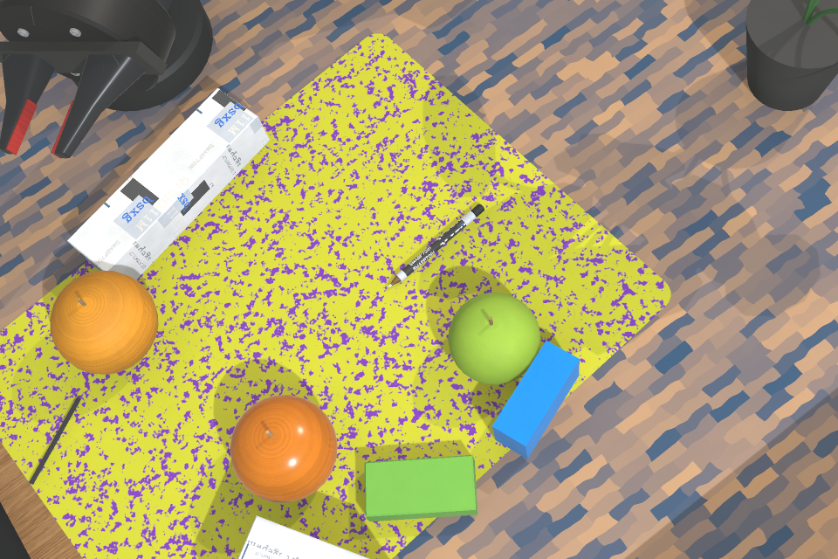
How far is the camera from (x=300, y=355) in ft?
2.606

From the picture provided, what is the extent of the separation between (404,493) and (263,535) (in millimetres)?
104

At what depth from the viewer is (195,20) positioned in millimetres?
892

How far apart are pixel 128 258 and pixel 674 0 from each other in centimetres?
49.9

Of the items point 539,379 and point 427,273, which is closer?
point 539,379

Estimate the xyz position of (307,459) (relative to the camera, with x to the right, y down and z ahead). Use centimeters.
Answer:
(-7.5, 12.2, 70.0)

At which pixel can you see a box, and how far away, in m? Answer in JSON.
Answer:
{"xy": [171, 187], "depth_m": 0.823}

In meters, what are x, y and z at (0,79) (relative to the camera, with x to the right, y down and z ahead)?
(-0.379, -0.181, 0.939)

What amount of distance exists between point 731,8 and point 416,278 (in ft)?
1.156

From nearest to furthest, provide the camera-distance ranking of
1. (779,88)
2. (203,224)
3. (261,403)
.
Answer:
(261,403)
(779,88)
(203,224)

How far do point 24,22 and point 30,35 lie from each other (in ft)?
0.041

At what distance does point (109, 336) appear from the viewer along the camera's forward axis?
75.2 centimetres

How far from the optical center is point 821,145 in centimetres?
80.8

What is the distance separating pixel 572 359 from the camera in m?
0.725

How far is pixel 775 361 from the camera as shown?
2.448ft

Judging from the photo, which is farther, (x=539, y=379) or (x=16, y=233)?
(x=16, y=233)

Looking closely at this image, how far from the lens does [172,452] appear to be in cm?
77.7

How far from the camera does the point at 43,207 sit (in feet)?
2.884

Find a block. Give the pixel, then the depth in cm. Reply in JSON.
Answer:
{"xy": [420, 488], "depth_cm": 72.2}
